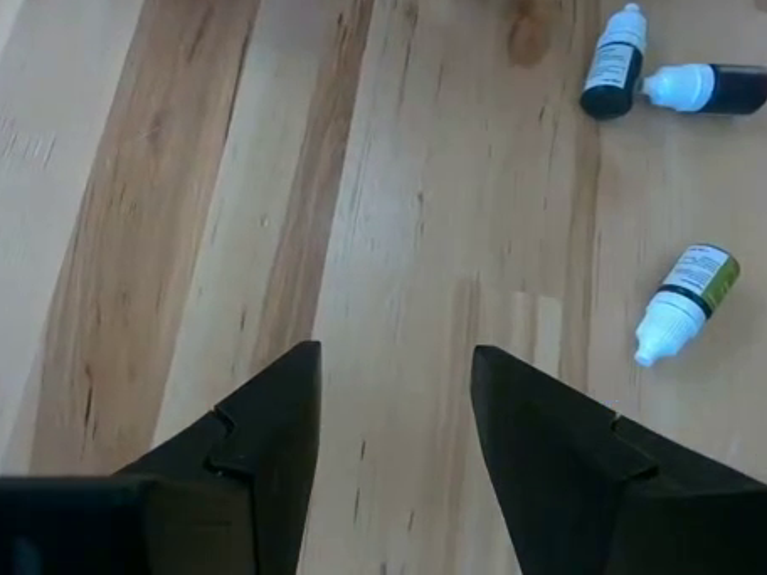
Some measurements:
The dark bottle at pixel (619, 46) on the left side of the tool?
no
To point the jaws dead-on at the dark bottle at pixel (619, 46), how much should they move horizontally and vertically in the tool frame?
right: 0.089 metres and up: 0.068 metres
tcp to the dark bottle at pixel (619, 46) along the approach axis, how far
about 0.127 metres
